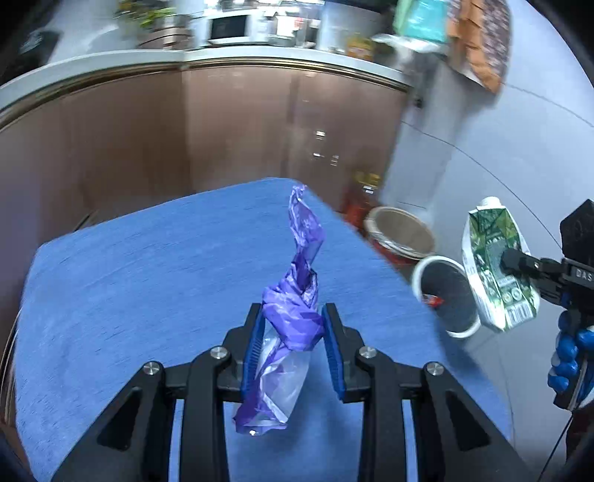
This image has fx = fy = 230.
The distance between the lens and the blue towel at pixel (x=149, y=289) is 23.9 centimetres.
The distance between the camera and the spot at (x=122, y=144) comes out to 45.6 centimetres.
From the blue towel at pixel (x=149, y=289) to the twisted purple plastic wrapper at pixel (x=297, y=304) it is 22.5 centimetres.
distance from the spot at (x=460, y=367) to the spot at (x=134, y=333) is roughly 38.8 centimetres
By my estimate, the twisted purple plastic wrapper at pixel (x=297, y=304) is 10.7 centimetres from the camera.
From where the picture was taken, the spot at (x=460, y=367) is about 20.0 centimetres away.
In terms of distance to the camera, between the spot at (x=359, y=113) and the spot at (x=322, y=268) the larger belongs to the spot at (x=359, y=113).
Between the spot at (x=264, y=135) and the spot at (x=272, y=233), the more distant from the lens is the spot at (x=264, y=135).
